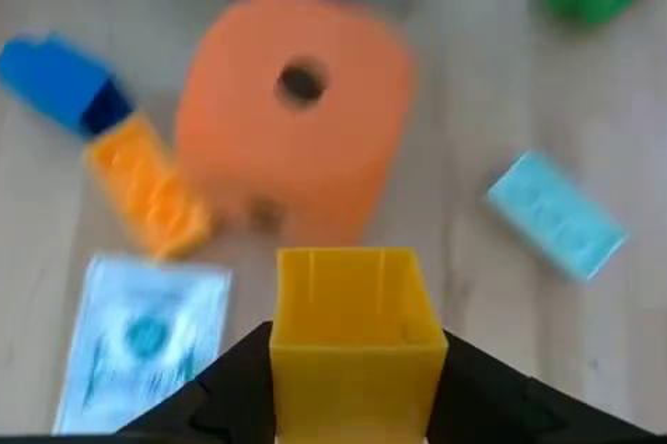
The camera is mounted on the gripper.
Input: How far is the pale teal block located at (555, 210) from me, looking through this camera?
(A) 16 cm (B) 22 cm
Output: B
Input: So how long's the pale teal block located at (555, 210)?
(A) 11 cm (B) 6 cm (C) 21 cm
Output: B
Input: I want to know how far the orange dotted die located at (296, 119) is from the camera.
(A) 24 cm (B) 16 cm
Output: B
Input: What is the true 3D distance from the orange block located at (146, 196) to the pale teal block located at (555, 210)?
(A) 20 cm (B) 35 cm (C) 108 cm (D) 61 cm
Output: A
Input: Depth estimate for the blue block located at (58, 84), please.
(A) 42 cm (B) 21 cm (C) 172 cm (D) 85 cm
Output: B
